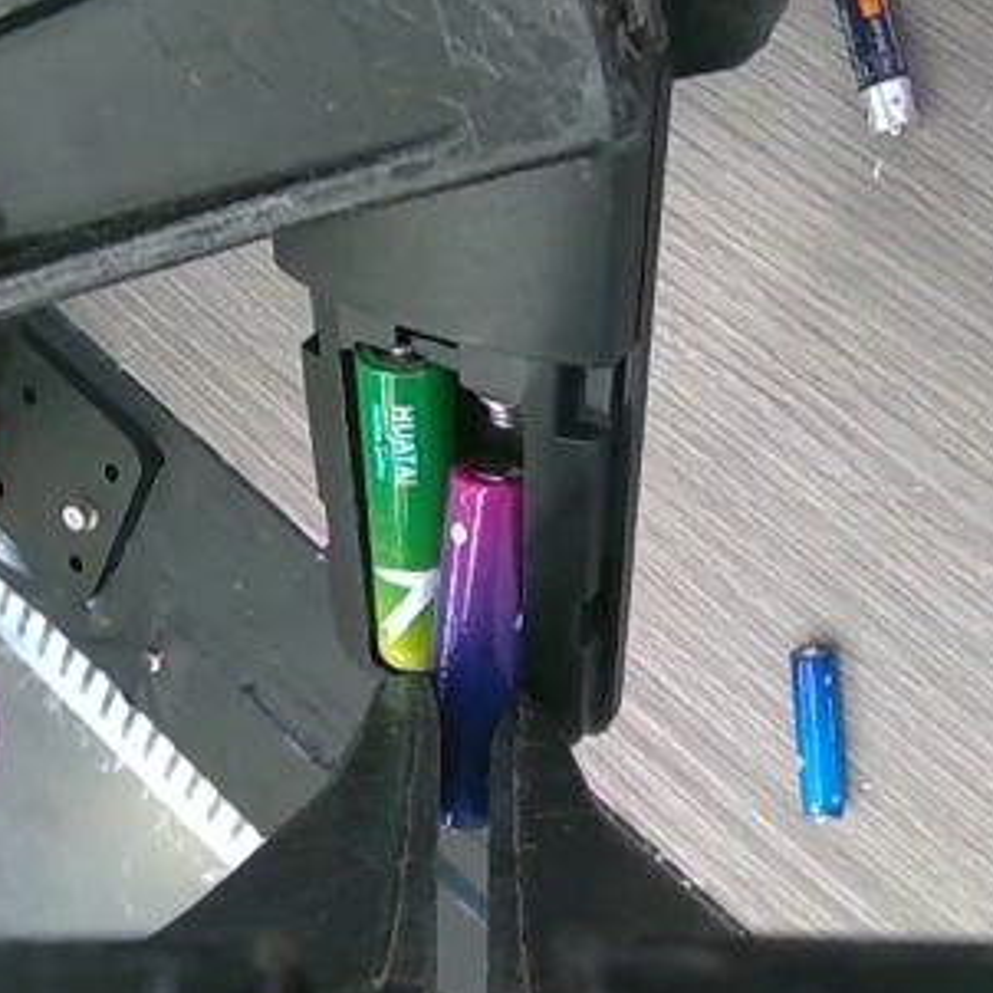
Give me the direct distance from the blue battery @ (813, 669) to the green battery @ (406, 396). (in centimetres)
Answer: Best guess: 19.6 centimetres.
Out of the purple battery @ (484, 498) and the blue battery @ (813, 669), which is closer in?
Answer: The purple battery, it seems.
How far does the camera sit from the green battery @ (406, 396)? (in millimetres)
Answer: 128 millimetres from the camera.
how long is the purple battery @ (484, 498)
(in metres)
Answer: Best guess, 0.038 metres.
